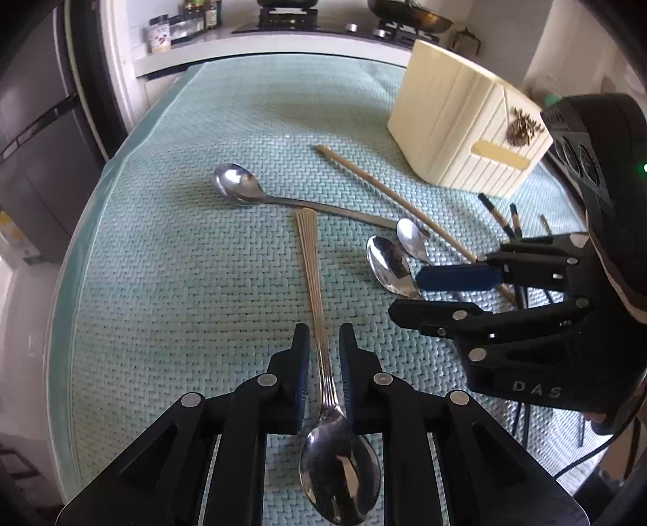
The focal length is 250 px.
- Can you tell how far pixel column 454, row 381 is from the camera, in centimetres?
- 13.6 centimetres
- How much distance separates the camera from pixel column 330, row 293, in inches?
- 6.3 inches
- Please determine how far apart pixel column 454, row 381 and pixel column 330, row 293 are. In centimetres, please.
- 10.4 centimetres
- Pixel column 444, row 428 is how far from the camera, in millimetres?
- 61 millimetres
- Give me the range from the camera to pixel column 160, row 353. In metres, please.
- 0.124 metres
